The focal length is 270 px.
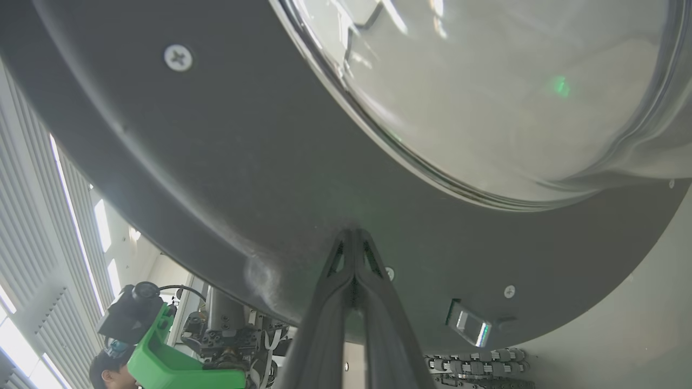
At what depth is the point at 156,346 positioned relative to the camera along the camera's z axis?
0.373 metres

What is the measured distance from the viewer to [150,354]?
0.355m

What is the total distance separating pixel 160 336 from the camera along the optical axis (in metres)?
0.381

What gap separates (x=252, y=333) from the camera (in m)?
0.393

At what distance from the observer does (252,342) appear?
1.275 feet
